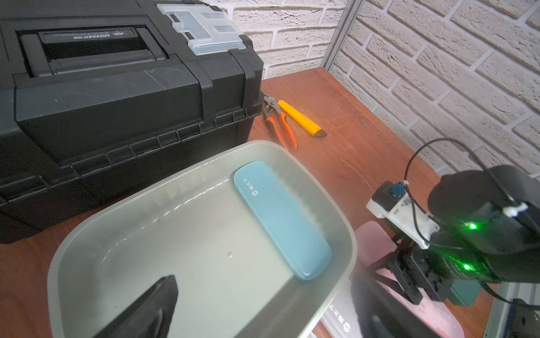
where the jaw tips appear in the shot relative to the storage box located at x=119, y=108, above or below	Below
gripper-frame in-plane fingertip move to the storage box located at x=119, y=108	Left by 157mm / up by 55mm
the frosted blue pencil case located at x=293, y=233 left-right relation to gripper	Right
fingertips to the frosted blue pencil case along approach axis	185mm
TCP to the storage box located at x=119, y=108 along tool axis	148mm
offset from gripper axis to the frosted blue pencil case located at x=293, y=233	Right by 47mm / down by 143mm
